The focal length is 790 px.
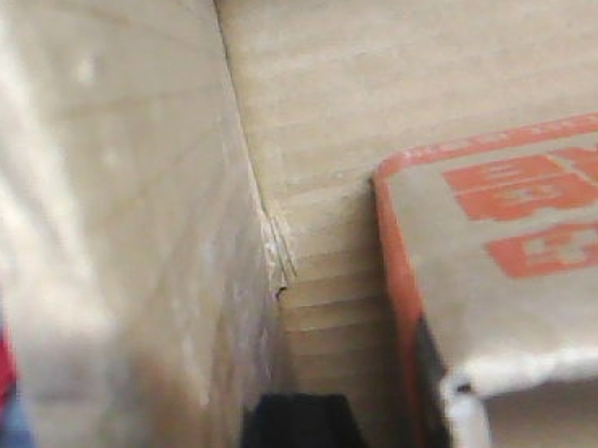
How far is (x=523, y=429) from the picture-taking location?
8.63 inches

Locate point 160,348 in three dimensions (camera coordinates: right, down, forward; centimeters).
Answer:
(-1.1, 1.0, 6.5)

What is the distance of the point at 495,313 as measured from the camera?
0.340ft

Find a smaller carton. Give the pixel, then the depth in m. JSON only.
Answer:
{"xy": [577, 295], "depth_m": 0.105}

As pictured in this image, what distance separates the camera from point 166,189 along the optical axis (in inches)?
3.21

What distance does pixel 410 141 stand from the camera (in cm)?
22.3

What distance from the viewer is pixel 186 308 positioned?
76mm

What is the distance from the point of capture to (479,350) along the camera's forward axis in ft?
0.31

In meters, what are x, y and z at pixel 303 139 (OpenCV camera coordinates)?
(0.001, -0.024, 0.225)

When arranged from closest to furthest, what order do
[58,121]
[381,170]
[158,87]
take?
[58,121]
[158,87]
[381,170]

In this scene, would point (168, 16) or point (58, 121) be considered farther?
point (168, 16)

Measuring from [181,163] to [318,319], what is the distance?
141mm

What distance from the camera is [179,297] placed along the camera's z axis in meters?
0.07

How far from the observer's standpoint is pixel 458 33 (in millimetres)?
219

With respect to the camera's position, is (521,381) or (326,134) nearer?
(521,381)
